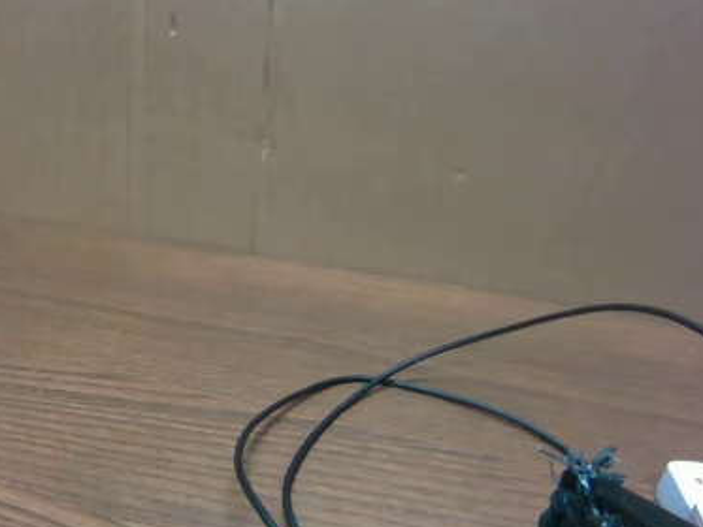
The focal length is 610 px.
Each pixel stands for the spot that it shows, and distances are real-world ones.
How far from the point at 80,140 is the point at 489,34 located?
42.3 cm

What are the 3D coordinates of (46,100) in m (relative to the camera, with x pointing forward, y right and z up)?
(0.621, -0.329, 0.177)

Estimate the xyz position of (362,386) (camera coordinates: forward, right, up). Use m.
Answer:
(0.450, 0.007, -0.090)

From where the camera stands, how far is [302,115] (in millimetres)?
596

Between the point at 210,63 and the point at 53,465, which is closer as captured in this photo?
the point at 53,465

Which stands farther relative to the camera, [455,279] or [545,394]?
[455,279]

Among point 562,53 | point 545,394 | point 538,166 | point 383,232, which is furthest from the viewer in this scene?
point 383,232

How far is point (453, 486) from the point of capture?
37.0 centimetres

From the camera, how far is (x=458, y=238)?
619mm

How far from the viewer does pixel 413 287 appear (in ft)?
2.041

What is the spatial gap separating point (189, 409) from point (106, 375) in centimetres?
7.2

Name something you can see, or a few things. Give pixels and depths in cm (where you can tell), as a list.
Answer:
- brown wall [262,89]: 59.2 cm
- cable [308,435]

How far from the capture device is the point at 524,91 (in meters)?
0.563

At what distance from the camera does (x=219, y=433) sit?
380 mm

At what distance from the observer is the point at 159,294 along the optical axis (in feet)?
1.777

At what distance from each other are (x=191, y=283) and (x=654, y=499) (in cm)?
39.5

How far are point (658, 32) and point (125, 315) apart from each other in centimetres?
49.3

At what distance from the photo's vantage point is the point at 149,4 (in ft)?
1.885
